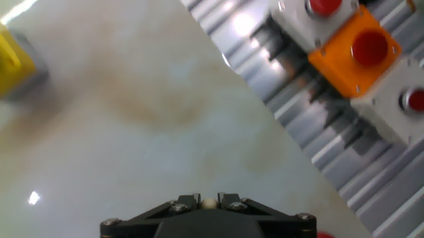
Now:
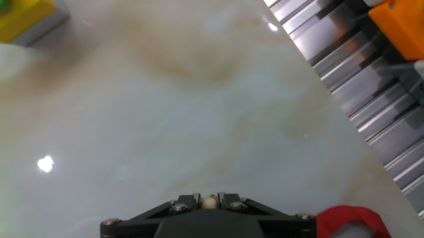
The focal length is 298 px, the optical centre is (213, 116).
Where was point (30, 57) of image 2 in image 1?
[14, 111]
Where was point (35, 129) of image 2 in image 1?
[19, 176]
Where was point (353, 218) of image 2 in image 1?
out of view
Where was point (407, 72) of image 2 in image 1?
[348, 107]
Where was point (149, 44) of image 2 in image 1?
[120, 94]
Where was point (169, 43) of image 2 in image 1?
[139, 92]
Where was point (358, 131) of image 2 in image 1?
[311, 160]
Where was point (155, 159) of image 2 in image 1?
[130, 197]
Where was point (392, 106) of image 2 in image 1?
[340, 136]
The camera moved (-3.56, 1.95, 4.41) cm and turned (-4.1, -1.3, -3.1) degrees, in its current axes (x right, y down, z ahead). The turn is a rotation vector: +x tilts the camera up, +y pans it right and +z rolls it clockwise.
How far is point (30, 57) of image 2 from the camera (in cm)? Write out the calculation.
Match in image 1: (14, 111)
Lens distortion: small
Without the rotation = (14, 111) rotated by (4.1, 1.3, 3.1) degrees = (24, 79)
Disparity in y = 79 - 57 = 22 px
Pixels from centre = 79 - 116 = -37 px
Depth = (focal length * move down - pixels from centre * move ahead) / disparity = (298 * 1.95 - (-37) * 4.41) / 22 = (581.1 - (-163.17)) / 22 = 744.27 / 22 = 33.8 cm
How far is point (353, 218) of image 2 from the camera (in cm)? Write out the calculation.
Match in image 1: out of view, so can't triangulate
Depth ~ 34.2 cm
